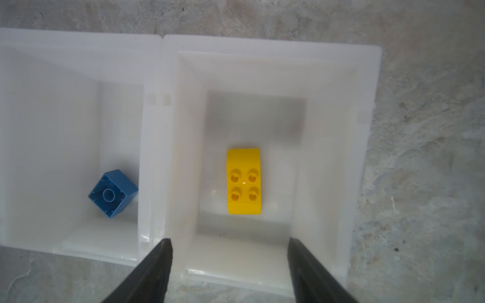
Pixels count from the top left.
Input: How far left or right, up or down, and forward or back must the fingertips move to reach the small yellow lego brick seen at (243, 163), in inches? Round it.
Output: 1 in right, 0 in up, 3 in forward.
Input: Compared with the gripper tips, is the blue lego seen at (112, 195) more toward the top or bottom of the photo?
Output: Top.
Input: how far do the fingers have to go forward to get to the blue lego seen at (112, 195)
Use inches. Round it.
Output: 3 in.
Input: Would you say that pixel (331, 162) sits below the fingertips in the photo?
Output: No.
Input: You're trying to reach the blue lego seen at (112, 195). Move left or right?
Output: Left.
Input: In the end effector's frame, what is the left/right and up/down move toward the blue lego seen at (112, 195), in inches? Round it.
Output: 5 in left, 1 in down.
